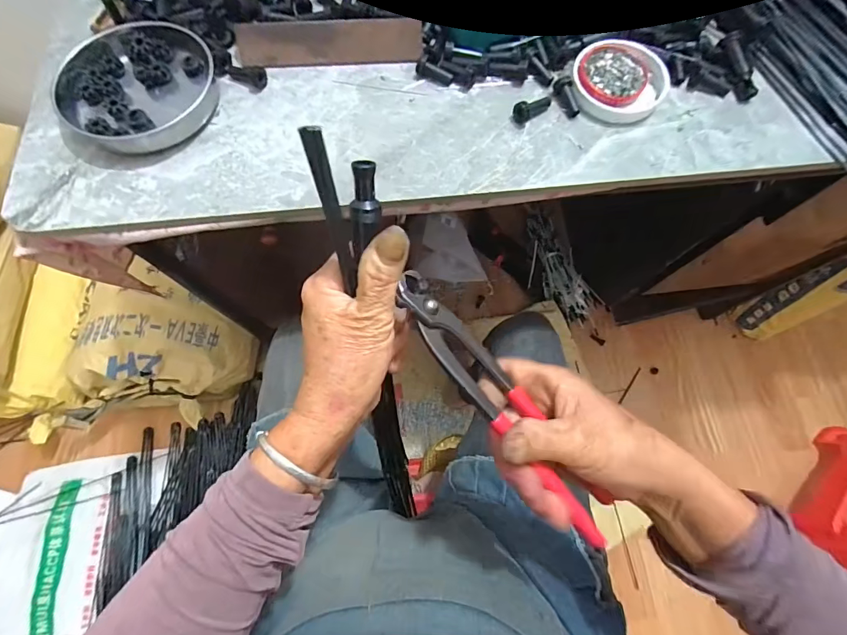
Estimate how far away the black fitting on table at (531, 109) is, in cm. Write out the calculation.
Endpoints: (511, 119), (550, 96)
True span ≈ 4.3 cm
Span in pixels = √((550 - 511)² + (119 - 96)²) = 45 px
Focal length ≈ 400 px
Depth = focal length × true span / span in pixels = 400 × 4.3 / 45 = 38.2 cm
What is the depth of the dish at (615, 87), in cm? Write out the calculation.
Endpoints: (572, 81), (670, 81)
True span ≈ 9.7 cm
Span in pixels = 670 - 572 = 98 px
Depth = focal length × true span / span in pixels = 400 × 9.7 / 98 = 39.6 cm
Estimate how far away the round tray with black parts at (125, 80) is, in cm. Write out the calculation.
Endpoints: (51, 88), (219, 87)
True span ≈ 15.8 cm
Span in pixels = √((219 - 51)² + (88 - 87)²) = 168 px
Depth = focal length × true span / span in pixels = 400 × 15.8 / 168 = 37.6 cm
